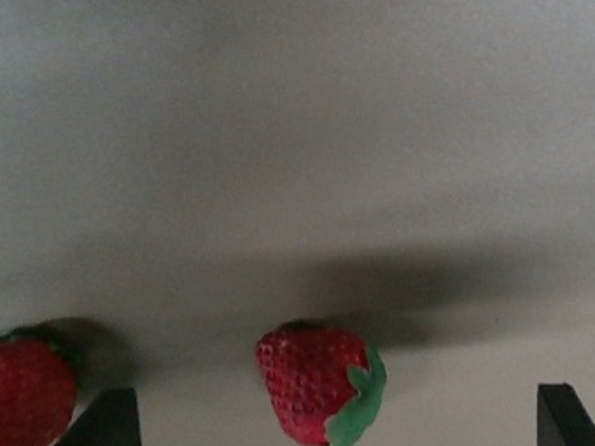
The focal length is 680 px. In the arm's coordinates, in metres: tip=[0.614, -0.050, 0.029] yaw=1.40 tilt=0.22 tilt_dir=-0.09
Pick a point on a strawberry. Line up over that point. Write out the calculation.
Strawberry: at (322, 376)
Spot straight below the gripper: (341, 351)
Offset right in the image ≈ -0.005 m
Offset up in the image ≈ -0.004 m
Image right, in the arm's axes = (cos(yaw), sin(yaw)) = (cos(1.40), sin(1.40)) = (0.170, 0.985)
Image up, in the arm's axes = (-sin(yaw), cos(yaw)) = (-0.985, 0.170)
Move = offset right × image right + offset up × image up = -0.005 × (0.170, 0.985) + (-0.004) × (-0.985, 0.170) = (0.003, -0.006) m
Goal = tip + move = (0.614, -0.050) + (0.003, -0.006) = (0.617, -0.056) m
Distance to move = √(0.003² + (-0.006)²) = 0.007 m
Lined up before moving (within 0.02 m)? 0.007 < 0.02, so yes
